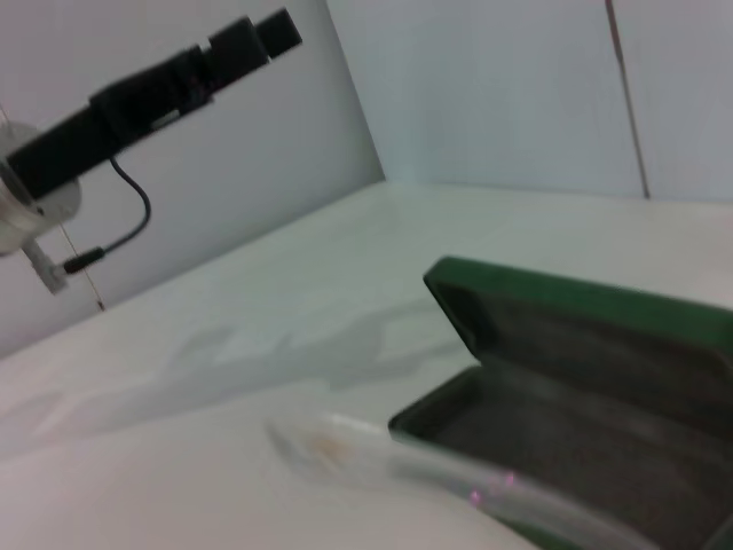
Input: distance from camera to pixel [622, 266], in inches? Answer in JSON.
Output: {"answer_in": 17.7}
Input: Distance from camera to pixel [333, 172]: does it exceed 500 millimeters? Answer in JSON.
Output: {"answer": true}
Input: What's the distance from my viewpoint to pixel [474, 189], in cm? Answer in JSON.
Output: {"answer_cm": 70.0}
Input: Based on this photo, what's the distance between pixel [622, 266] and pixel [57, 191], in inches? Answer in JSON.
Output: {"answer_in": 13.2}
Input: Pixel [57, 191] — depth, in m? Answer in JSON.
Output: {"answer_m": 0.333}
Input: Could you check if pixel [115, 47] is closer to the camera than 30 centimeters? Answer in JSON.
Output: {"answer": false}
